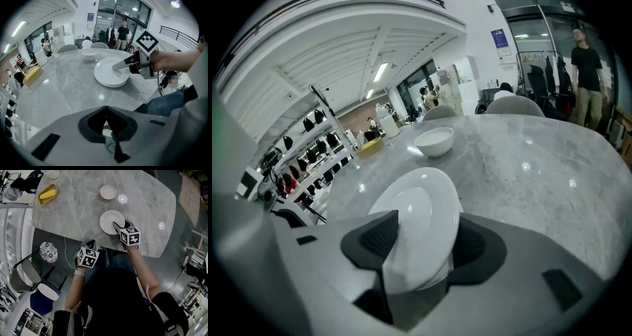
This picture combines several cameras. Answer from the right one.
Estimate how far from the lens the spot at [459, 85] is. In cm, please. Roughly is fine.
216 cm or so.

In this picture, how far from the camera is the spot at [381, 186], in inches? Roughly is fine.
The depth is 9 in.

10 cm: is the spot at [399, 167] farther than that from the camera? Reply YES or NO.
YES

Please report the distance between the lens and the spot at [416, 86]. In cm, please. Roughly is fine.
389 cm from the camera.

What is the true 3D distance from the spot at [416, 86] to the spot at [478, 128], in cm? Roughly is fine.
Straight line: 499 cm.

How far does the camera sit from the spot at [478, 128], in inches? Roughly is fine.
About 12 in from the camera.

